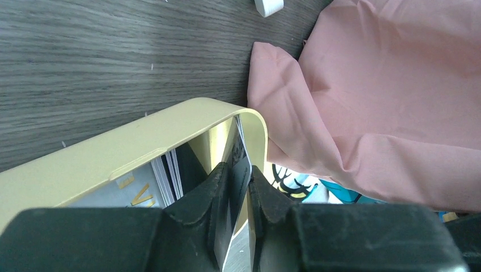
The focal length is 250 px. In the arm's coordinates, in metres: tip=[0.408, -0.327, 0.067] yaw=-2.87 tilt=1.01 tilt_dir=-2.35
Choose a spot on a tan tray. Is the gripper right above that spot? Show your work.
Tan tray: at (142, 148)
Spot straight below the gripper: (193, 150)
Gap right in the picture ≈ -0.053 m
Gap up in the picture ≈ 0.031 m
Picture right, in the arm's axes = (cos(yaw), sin(yaw)) = (cos(-2.87), sin(-2.87)) = (-0.963, -0.268)
Picture up, in the arm's axes = (-sin(yaw), cos(yaw)) = (0.268, -0.963)
Move = gap right × picture right + gap up × picture up = -0.053 × (-0.963, -0.268) + 0.031 × (0.268, -0.963) = (0.059, -0.016) m
Target = tip + move = (0.408, -0.327) + (0.059, -0.016) = (0.467, -0.343) m
Length of the move = √(0.059² + (-0.016)²) = 0.061 m
Lined up (within 0.02 m)? 0.061 ≥ 0.02, so no
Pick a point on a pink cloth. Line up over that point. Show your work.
Pink cloth: at (385, 85)
Spot straight below the gripper: (193, 150)
Gap right in the picture ≈ 0.141 m
Gap up in the picture ≈ 0.031 m
Picture right, in the arm's axes = (cos(yaw), sin(yaw)) = (cos(-2.87), sin(-2.87)) = (-0.963, -0.268)
Picture up, in the arm's axes = (-sin(yaw), cos(yaw)) = (0.268, -0.963)
Move = gap right × picture right + gap up × picture up = 0.141 × (-0.963, -0.268) + 0.031 × (0.268, -0.963) = (-0.127, -0.068) m
Target = tip + move = (0.408, -0.327) + (-0.127, -0.068) = (0.281, -0.395) m
Length of the move = √((-0.127)² + (-0.068)²) = 0.144 m
Lined up before the move (within 0.02 m)? 0.144 ≥ 0.02, so no
